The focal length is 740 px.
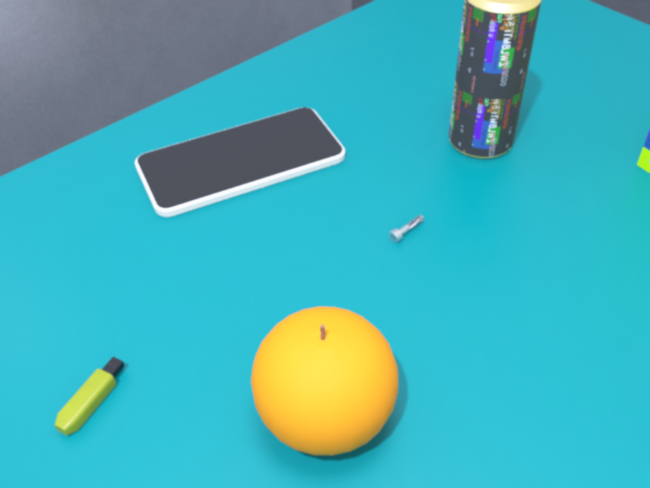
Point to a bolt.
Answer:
(399, 233)

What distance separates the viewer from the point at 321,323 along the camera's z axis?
39.3 cm

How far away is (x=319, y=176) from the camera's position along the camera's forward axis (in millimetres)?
589

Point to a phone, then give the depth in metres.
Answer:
(237, 160), 0.593 metres

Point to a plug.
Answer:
(88, 398)

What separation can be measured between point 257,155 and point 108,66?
1.200 ft

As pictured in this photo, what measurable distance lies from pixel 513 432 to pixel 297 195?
24.5 centimetres

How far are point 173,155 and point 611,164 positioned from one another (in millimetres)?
351

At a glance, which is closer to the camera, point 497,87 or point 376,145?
point 497,87

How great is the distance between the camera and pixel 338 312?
403 millimetres

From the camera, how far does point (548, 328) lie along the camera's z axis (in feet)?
1.569

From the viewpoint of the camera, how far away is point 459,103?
1.886 feet

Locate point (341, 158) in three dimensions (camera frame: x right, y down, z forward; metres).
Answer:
(0.013, -0.069, 0.598)

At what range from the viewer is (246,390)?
17.76 inches

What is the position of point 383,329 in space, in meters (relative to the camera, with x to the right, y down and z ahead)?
(0.038, 0.056, 0.481)

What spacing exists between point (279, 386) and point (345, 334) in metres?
0.043

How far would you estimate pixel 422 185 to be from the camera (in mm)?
580

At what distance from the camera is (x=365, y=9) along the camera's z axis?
77.6 centimetres

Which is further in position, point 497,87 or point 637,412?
point 497,87

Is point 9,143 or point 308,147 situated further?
point 9,143
